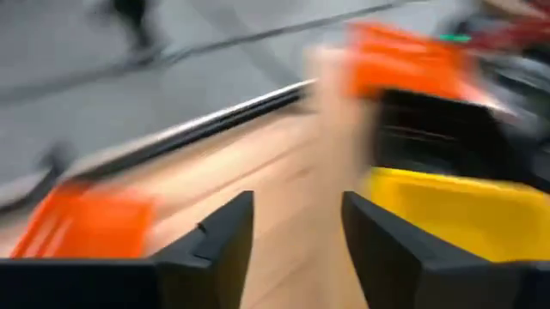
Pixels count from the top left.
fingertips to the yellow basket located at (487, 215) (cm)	right 16.7, down 7.1, forward 10.5
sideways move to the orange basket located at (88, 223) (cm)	left 24.6
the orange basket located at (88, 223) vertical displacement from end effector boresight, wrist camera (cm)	down 14.1
